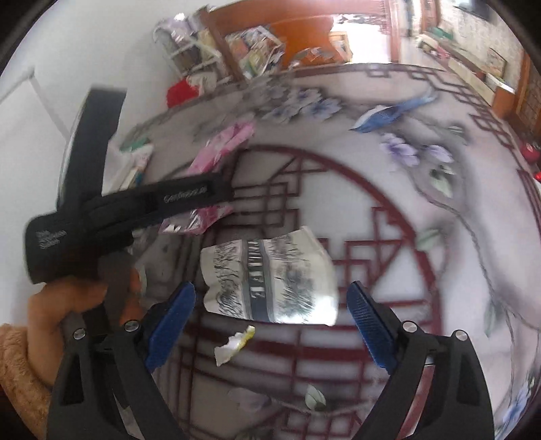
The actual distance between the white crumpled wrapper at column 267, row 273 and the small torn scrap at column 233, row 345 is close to 76 millimetres.
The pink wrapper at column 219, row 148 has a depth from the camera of 201 millimetres.
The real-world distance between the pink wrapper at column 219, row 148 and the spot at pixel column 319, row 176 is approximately 105 millimetres.
